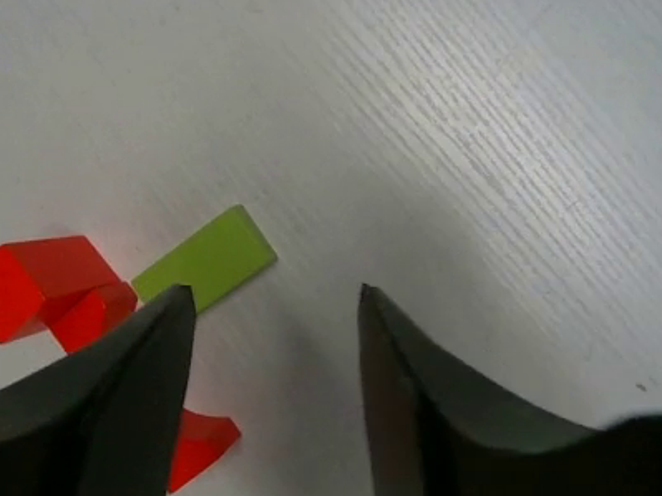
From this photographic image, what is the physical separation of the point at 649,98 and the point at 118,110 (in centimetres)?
19.0

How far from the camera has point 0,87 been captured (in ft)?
0.845

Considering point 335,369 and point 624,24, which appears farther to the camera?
point 335,369

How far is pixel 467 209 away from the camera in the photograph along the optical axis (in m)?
0.228

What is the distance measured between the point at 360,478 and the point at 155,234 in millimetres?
121

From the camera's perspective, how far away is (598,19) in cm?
21.5

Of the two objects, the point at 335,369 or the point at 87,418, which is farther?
the point at 335,369

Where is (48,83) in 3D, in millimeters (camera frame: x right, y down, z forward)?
(-113, -66, 253)

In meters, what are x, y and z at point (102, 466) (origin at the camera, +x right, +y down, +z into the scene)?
(-0.030, 0.029, 0.084)

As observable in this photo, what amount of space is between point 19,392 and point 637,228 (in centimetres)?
19.7

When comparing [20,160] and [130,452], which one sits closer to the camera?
[130,452]

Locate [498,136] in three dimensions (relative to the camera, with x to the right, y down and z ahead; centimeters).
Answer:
(5.7, -3.8, 22.4)

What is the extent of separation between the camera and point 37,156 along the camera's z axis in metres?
0.257

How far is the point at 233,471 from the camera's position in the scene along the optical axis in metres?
0.253

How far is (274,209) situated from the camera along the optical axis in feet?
0.790

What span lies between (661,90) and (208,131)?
15.7 cm

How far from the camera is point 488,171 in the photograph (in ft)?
0.740

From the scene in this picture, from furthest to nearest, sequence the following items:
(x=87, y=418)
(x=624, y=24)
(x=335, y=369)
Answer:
(x=335, y=369)
(x=624, y=24)
(x=87, y=418)

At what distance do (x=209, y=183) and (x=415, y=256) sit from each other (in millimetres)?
82

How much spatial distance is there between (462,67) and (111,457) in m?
0.180

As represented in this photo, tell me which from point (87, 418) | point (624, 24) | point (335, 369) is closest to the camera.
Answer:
point (87, 418)

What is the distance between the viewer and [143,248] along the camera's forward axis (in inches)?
9.91

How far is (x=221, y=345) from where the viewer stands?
249 millimetres
